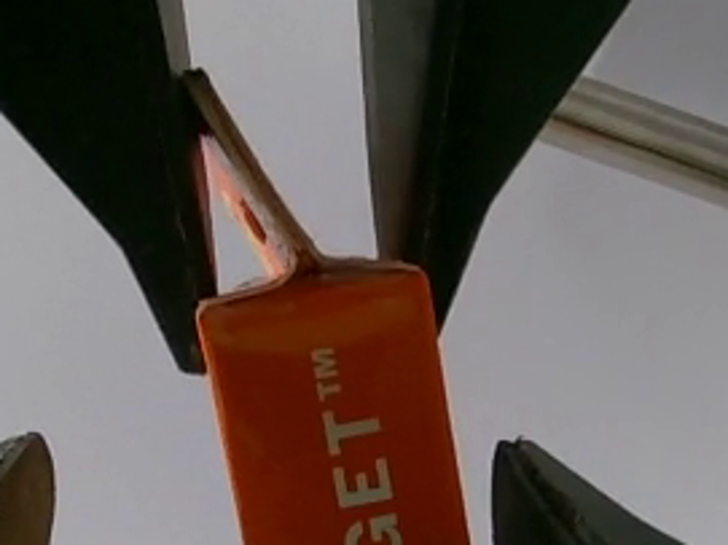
- sensor-to-spot at pixel 431,200 distance: 0.12 metres
- depth order the spot at pixel 339,248 vs the spot at pixel 420,178 - farther: The spot at pixel 339,248
- the spot at pixel 296,495 camera range: 0.11 metres
- the spot at pixel 519,473 depth: 0.13 metres
